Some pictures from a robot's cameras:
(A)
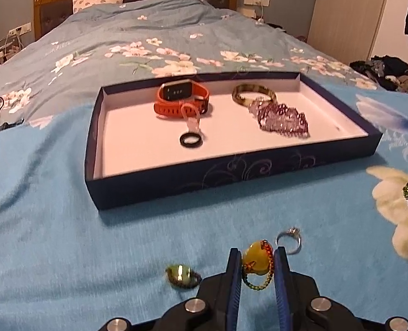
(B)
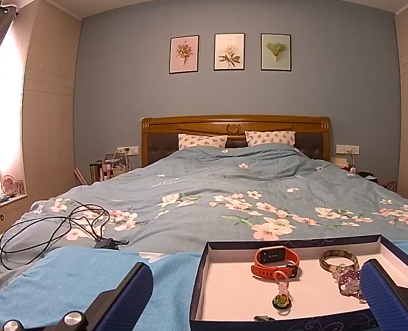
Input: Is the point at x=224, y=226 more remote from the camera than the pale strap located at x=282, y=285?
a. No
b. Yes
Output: b
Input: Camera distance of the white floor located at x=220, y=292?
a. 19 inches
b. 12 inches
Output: b
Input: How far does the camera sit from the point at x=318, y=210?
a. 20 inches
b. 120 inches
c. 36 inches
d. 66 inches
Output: c
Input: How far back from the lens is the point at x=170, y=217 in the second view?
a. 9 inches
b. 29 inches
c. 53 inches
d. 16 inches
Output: b
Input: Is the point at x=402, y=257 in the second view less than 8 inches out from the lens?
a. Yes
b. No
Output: b
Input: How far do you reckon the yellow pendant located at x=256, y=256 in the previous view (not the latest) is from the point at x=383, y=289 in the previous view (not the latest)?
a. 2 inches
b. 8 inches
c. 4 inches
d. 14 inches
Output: c
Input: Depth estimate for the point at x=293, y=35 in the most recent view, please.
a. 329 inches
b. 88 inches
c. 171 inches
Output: b
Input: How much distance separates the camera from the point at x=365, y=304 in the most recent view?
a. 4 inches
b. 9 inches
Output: b
